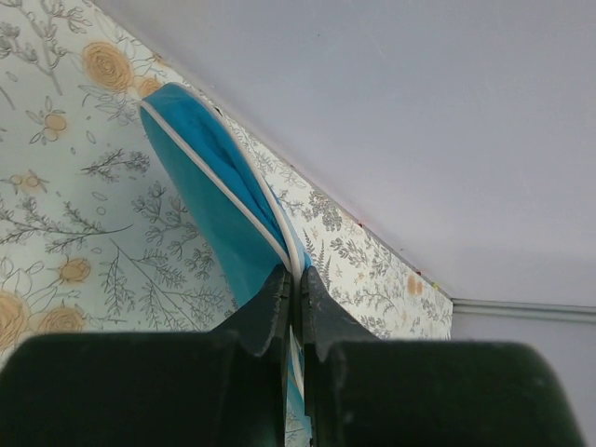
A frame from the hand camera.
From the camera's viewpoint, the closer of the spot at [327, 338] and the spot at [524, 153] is the spot at [327, 338].
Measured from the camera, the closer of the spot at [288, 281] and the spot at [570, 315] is the spot at [288, 281].
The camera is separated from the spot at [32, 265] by 0.24 m.
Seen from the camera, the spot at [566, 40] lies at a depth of 0.24 m.
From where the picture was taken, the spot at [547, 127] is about 0.31 m away.
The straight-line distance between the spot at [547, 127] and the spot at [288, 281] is 0.31 m.
